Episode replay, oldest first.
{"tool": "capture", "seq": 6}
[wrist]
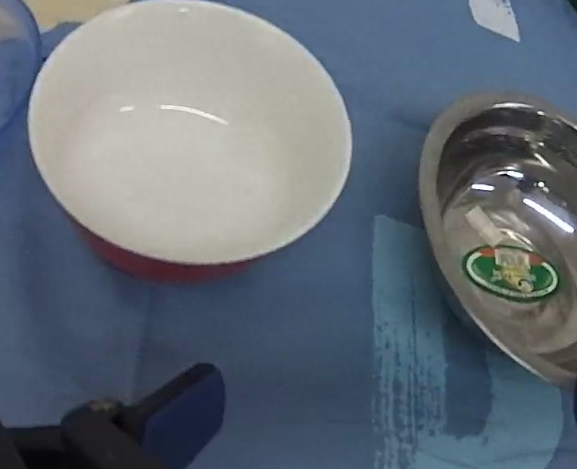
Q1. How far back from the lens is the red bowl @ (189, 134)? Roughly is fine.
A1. approximately 0.24 m

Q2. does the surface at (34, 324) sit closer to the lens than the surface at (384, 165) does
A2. yes

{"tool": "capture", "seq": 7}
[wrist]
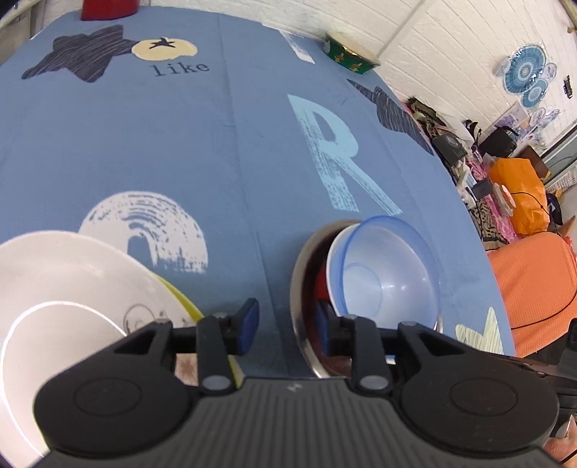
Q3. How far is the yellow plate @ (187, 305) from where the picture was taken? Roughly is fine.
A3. approximately 0.13 m

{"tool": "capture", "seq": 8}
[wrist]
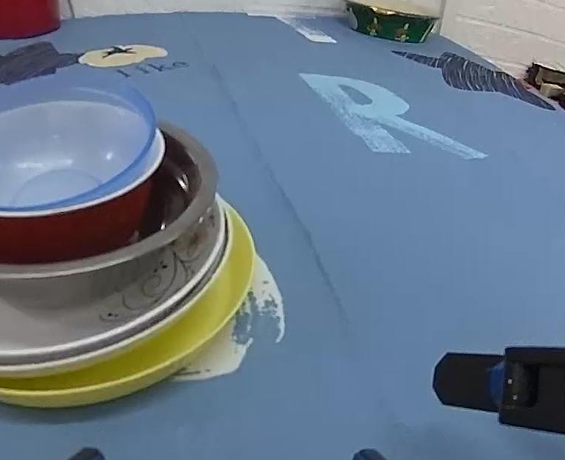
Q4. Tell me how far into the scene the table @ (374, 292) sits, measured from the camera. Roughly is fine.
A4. approximately 0.29 m

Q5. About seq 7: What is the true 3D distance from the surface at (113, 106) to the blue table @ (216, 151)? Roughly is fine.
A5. approximately 0.14 m

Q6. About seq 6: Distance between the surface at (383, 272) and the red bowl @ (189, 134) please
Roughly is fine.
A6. approximately 0.10 m

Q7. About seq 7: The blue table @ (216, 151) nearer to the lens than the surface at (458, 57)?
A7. yes

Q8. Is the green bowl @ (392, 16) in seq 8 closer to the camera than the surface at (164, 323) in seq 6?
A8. no

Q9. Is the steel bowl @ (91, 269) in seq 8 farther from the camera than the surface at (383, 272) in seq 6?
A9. no

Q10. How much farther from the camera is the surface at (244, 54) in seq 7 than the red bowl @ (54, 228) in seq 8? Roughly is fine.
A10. 0.17 m

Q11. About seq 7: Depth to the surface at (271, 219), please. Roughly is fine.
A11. approximately 0.23 m

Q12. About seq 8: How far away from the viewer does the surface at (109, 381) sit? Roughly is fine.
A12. approximately 0.20 m

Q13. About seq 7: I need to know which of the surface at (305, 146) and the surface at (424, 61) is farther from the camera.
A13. the surface at (424, 61)

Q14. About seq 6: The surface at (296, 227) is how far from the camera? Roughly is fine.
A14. approximately 0.18 m

